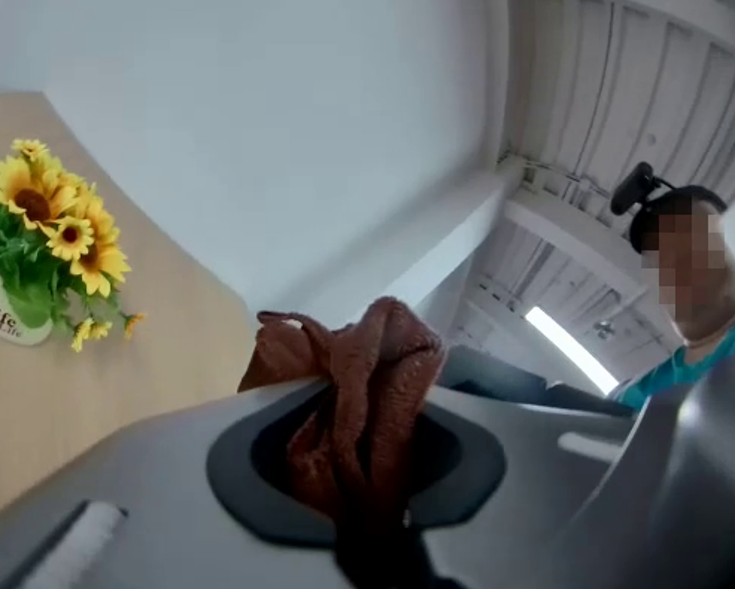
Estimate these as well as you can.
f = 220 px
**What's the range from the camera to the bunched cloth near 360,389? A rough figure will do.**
0.08m

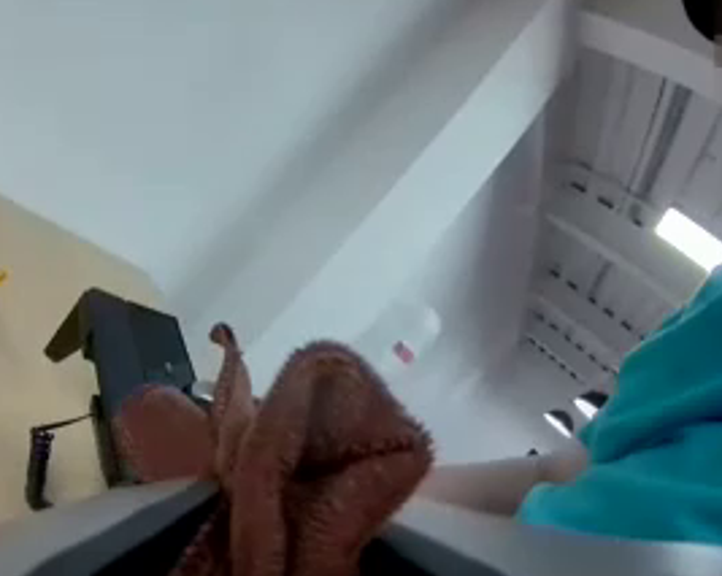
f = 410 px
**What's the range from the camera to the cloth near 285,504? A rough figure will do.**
0.08m

